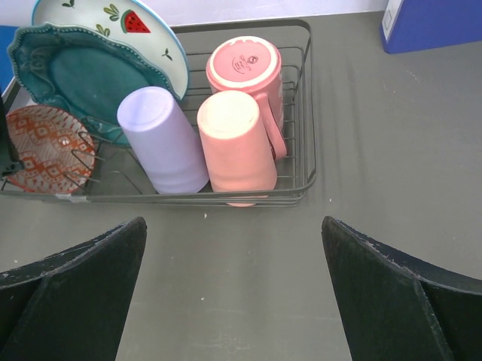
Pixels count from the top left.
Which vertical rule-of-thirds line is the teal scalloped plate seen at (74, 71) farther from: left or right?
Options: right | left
right
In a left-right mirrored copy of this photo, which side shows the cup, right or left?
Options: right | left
right
